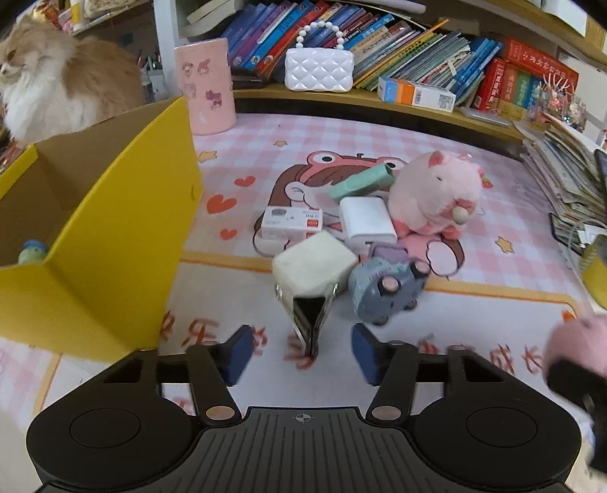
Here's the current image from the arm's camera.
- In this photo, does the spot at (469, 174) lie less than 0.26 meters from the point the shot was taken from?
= yes
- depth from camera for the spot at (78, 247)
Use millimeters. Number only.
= 103
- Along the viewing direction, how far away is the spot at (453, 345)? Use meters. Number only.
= 0.189
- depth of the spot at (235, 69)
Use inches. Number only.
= 19.1
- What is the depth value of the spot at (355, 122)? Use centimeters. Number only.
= 45.8
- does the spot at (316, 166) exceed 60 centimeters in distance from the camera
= no
